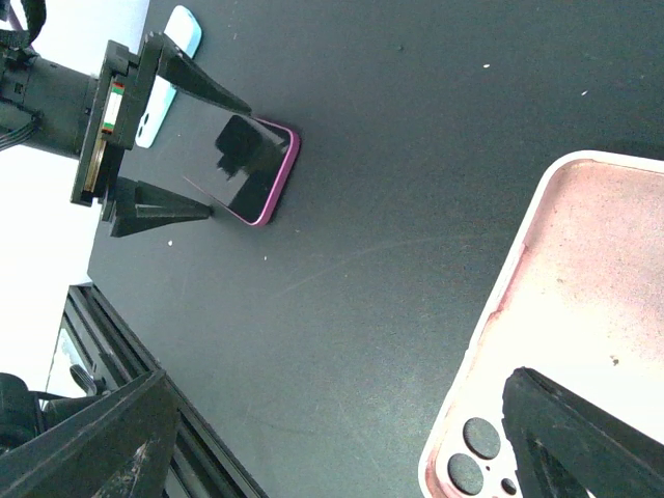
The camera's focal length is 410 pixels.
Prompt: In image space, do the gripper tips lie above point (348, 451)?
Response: yes

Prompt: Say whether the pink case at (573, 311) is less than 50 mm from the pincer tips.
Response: no

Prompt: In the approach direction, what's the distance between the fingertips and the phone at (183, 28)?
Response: 0.406 m

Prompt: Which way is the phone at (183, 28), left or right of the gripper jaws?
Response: left

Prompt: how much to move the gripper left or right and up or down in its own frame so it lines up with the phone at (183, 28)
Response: 0.162 m left and 0.097 m up

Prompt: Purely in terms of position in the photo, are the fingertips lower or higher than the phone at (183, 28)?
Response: lower

